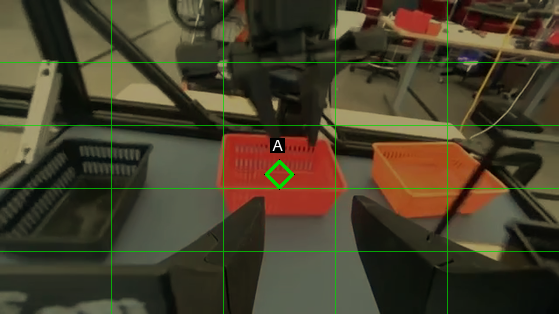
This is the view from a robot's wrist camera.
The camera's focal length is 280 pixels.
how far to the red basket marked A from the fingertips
30.7 cm
